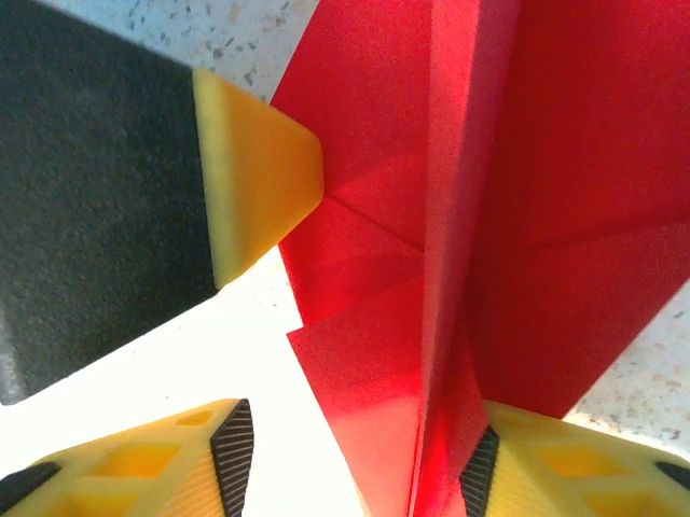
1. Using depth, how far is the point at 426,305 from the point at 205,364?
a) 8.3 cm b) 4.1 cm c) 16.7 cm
a
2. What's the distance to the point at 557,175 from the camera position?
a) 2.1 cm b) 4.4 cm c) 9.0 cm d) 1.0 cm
c
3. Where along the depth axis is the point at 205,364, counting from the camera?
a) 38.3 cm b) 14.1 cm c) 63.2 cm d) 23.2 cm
b
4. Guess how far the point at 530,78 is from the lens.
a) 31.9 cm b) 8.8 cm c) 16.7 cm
b
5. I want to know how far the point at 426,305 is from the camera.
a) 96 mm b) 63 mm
a
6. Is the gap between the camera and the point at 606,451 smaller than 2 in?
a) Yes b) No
b
